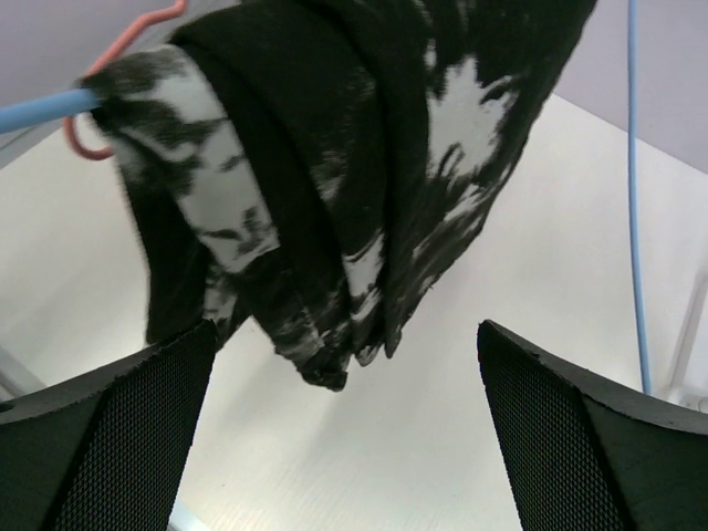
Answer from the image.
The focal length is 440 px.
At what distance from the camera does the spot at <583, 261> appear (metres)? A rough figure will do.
0.52 metres

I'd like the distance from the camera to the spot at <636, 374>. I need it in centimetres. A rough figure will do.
47 centimetres

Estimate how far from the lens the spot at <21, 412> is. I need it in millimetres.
72 millimetres

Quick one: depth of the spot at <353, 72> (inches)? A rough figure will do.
4 inches

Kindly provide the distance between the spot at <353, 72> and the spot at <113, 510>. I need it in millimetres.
108 millimetres

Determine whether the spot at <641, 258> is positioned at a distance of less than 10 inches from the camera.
nope

